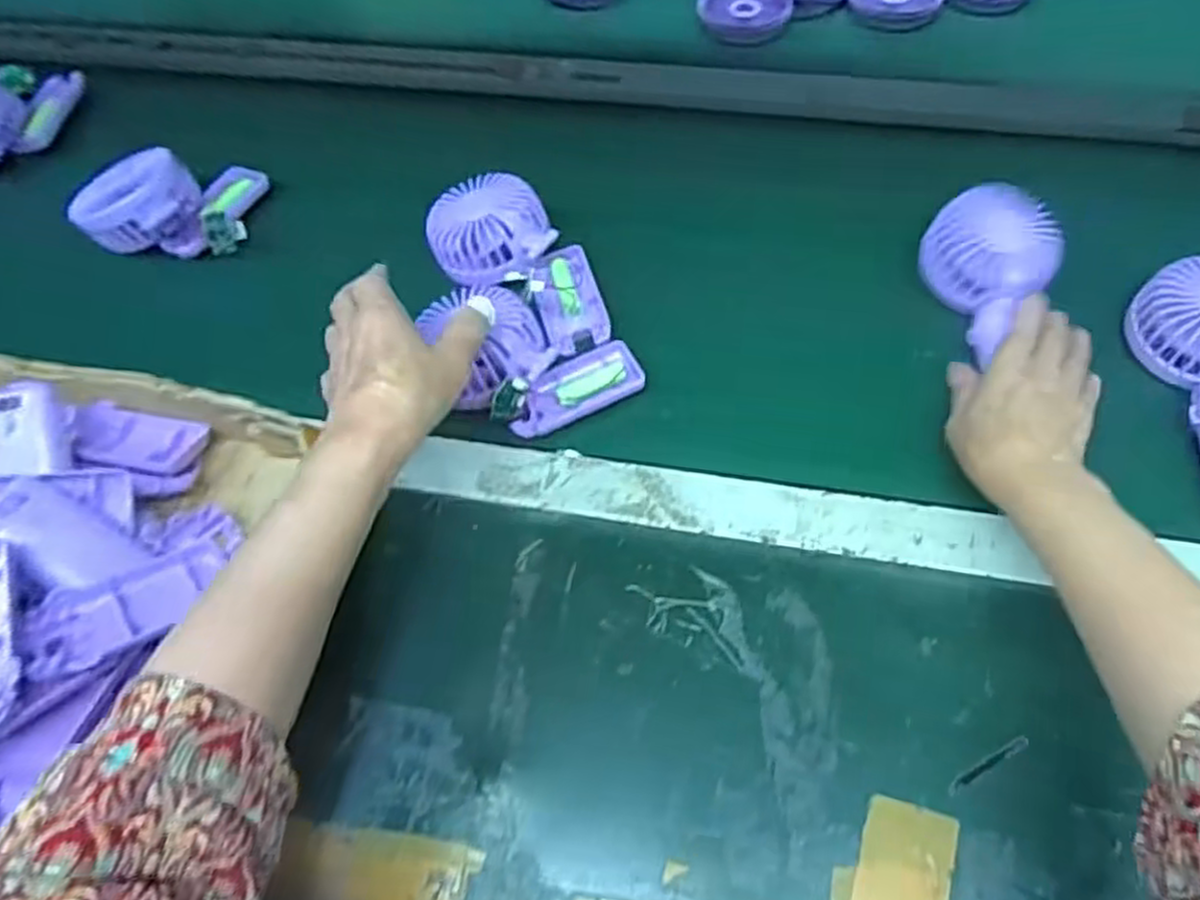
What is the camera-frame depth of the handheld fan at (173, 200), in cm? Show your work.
Edge pixels: (74, 196), (248, 238)
Physical size parallel to the image plane ≈ 14.5 cm
Size in pixels = sqrt((248 - 74)^2 + (238 - 196)^2) = 179 px
Focal length ≈ 760 px
Distance from the camera = focal length * physical size / size in pixels = 760 * 14.5 / 179 = 61.6 cm
